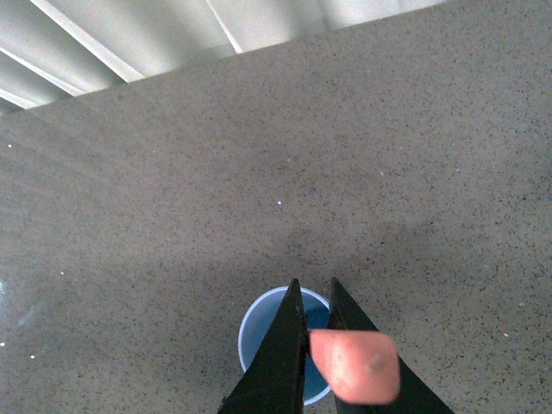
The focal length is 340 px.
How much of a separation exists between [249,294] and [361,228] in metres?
0.137

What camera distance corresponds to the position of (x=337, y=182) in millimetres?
369

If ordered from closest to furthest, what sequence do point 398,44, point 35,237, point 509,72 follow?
1. point 509,72
2. point 398,44
3. point 35,237

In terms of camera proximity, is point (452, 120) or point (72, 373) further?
point (72, 373)

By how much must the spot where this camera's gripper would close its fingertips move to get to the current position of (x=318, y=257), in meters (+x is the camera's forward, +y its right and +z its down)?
(0.251, 0.035, 0.025)

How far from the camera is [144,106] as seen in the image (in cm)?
53.3

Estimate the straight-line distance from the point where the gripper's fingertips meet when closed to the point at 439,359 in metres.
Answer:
0.247

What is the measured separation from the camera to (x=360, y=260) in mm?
335

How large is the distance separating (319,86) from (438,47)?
0.135 metres

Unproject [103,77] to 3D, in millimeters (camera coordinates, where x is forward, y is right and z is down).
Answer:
(545, -276, -215)

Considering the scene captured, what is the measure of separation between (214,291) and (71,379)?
0.216 m

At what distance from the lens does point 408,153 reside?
34.9 cm

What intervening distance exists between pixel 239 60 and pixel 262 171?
0.601 feet

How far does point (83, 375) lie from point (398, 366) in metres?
0.461

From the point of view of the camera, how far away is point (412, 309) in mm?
304

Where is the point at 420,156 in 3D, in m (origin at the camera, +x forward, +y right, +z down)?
(0.343, 0.144, -0.055)

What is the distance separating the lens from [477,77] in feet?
1.135

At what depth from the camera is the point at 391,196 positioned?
1.122ft

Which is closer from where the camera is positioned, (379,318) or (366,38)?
(379,318)

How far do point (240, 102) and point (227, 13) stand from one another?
0.106 metres

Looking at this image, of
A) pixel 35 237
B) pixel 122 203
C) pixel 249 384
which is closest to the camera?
pixel 249 384

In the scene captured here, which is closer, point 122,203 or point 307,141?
point 307,141

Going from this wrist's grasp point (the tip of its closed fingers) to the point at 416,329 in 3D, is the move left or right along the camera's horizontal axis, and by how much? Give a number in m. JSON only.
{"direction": "right", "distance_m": 0.114}

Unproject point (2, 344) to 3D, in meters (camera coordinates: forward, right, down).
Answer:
(0.475, -0.382, 0.186)

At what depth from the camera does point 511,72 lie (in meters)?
0.334

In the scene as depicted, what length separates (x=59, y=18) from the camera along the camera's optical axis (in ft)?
1.350

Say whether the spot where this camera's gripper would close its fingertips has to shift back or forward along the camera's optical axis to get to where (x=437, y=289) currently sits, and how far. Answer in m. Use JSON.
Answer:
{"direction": "forward", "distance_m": 0.201}
